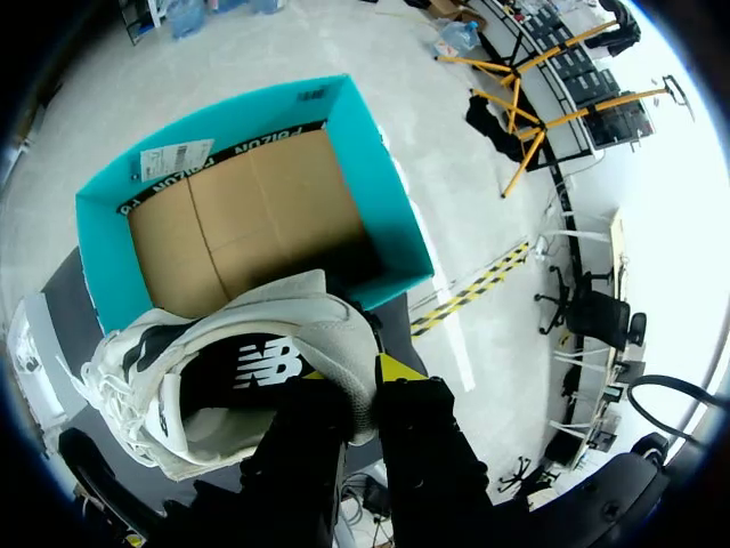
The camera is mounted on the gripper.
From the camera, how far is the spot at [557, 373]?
2.1 m

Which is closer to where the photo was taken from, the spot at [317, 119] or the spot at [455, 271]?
the spot at [317, 119]

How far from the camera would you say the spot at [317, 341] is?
0.1 m

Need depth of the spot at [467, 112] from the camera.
1.5 m

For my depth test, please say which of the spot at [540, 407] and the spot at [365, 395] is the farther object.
the spot at [540, 407]

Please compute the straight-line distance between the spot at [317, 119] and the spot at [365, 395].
0.4 m

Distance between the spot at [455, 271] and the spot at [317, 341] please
1.5 m

